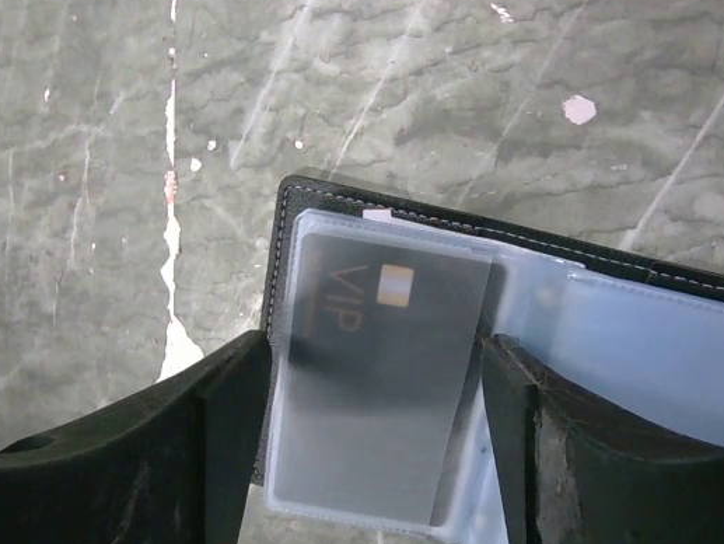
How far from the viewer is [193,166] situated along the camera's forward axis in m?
0.173

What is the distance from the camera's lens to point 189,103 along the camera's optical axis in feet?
0.551

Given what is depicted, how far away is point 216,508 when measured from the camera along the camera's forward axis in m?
0.105

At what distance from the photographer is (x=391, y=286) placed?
0.452 ft

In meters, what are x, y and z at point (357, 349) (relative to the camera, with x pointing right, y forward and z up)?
(-0.001, 0.145, -0.020)

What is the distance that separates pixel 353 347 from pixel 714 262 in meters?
0.092

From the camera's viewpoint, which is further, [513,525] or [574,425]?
[513,525]

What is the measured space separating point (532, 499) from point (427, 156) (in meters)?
0.090

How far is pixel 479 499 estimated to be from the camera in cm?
15.5

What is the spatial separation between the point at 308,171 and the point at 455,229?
0.046 m

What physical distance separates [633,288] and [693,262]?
0.017 metres

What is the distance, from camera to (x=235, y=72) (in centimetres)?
16.0

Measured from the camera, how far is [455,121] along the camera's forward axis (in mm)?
142

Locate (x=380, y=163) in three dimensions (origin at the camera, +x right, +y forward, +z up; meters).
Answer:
(0.005, 0.152, 0.030)

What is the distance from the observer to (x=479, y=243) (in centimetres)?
13.7

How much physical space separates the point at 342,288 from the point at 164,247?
0.246 ft

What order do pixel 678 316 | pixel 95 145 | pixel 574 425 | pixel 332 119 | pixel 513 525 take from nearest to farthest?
1. pixel 574 425
2. pixel 513 525
3. pixel 678 316
4. pixel 332 119
5. pixel 95 145

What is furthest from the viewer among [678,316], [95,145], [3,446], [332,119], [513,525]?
[3,446]

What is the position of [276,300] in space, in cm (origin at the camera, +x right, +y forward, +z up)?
(-2.6, 17.2, -0.9)

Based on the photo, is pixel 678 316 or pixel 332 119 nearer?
pixel 678 316

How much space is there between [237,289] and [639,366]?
11.9cm

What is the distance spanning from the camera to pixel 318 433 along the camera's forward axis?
155 millimetres

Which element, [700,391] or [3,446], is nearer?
[700,391]
